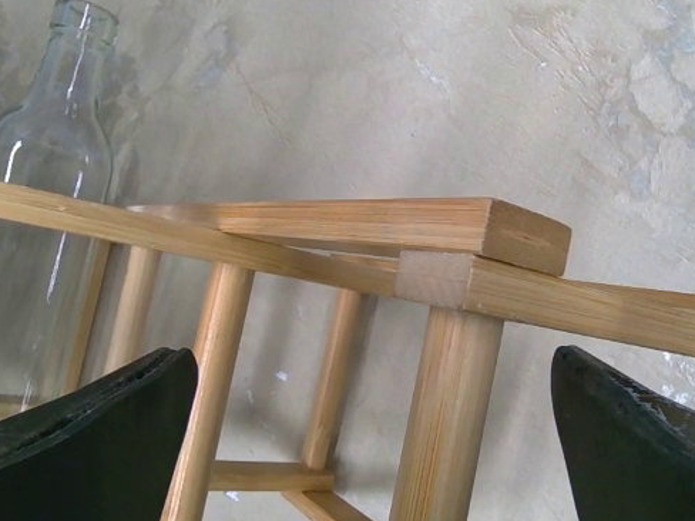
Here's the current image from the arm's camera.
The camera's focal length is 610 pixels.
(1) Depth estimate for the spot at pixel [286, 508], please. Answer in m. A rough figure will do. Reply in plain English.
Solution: The spot at pixel [286, 508] has a depth from the camera of 0.33 m.
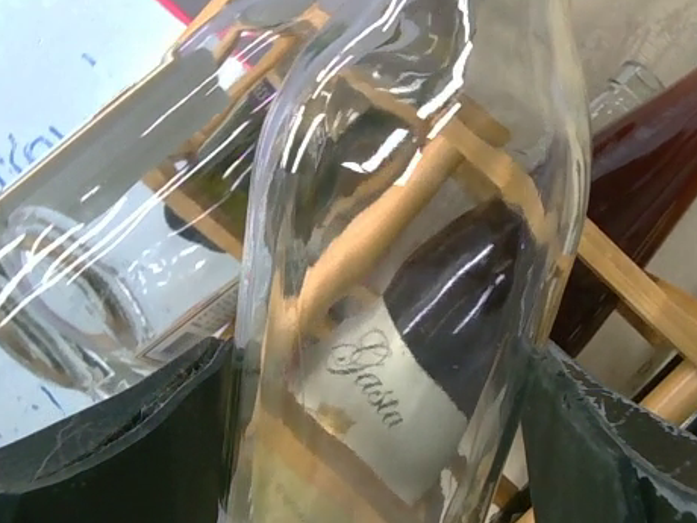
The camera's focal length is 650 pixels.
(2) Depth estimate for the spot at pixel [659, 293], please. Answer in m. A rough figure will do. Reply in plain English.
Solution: The spot at pixel [659, 293] has a depth from the camera of 0.17 m.
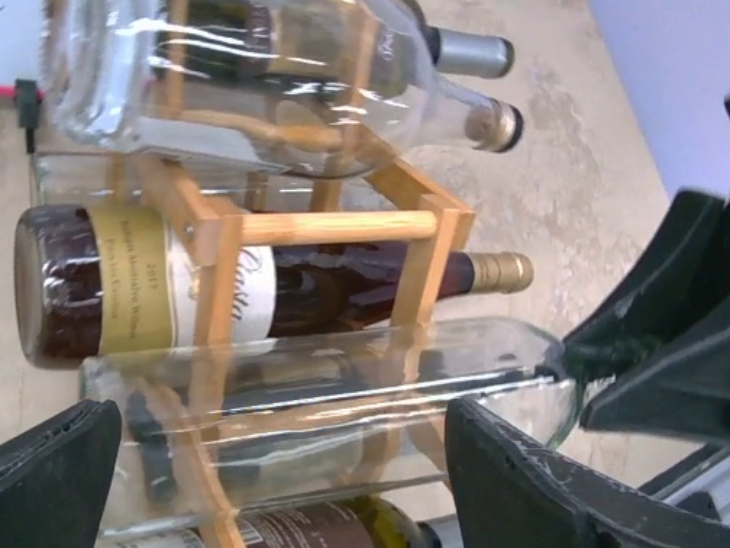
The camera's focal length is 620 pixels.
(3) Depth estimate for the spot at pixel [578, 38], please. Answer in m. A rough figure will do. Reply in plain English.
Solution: The spot at pixel [578, 38] has a depth from the camera of 0.80 m.
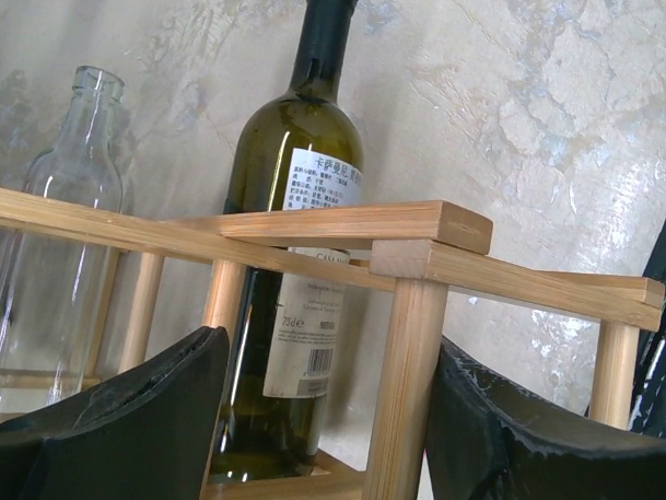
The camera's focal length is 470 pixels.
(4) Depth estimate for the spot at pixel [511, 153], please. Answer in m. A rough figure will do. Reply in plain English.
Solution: The spot at pixel [511, 153] has a depth from the camera of 0.34 m.
